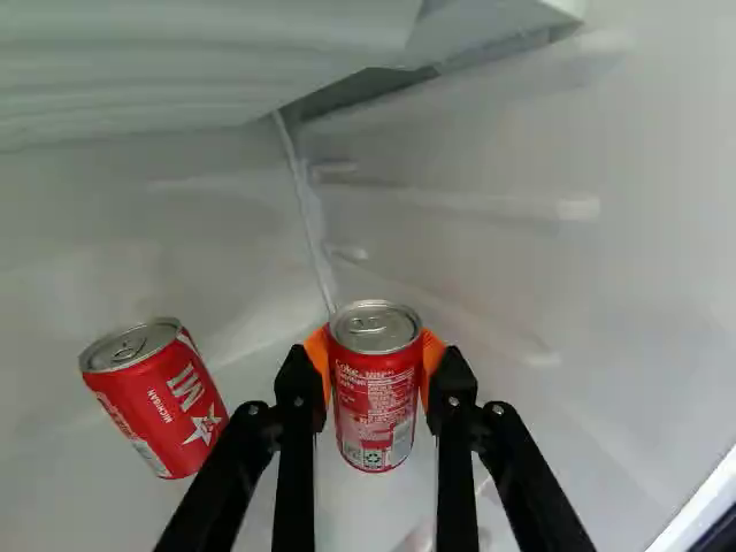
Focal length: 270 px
Prompt: How much distance separates the camera from the surface at [322, 530]? A rough figure will do.
Response: About 161 mm.

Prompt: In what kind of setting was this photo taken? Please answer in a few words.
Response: A white, refrigerator-like interior.

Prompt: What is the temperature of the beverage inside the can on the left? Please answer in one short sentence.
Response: The temperature of the beverage cannot be determined from the photo.

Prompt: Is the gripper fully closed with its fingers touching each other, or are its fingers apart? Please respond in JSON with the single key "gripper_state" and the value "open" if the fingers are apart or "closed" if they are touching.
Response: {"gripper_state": "open"}

Prompt: Could you estimate how far the surface at [538, 221] is from the camera? A rough figure will do.
Response: About 137 mm.

Prompt: Compute the depth of the red can seen at [376, 403] in camera coordinates. A rough figure will do.
Response: About 147 mm.

